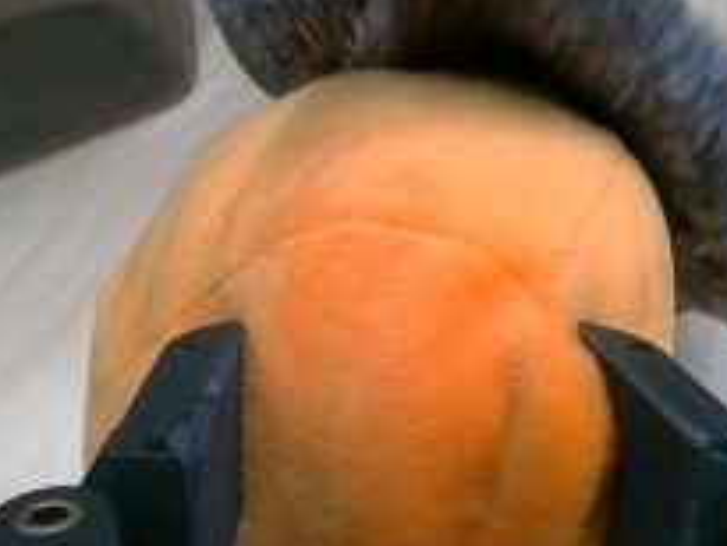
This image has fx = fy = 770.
Question: how far away is the grey fuzzy cloth at pixel (629, 101) from the orange plush toy at pixel (384, 384)
Answer: Straight line: 0.076 metres.

Question: Measure the spot at pixel (668, 161) to the spot at pixel (324, 537), straight line.
Answer: roughly 0.092 metres

Question: Which is the more distant of the grey fuzzy cloth at pixel (629, 101) and the orange plush toy at pixel (384, 384)?
Answer: The grey fuzzy cloth is farther.

Question: I'd like to know the distance between the spot at pixel (26, 388) and the spot at pixel (200, 466).
Answer: They're about 0.182 metres apart.

Question: Which of the spot at pixel (469, 359) and the spot at pixel (533, 26) is the camera farther from?
Answer: It's the spot at pixel (533, 26).

Question: Guess how far the spot at pixel (672, 370) is from the lens.
Answer: The camera is 0.087 metres from the spot at pixel (672, 370).

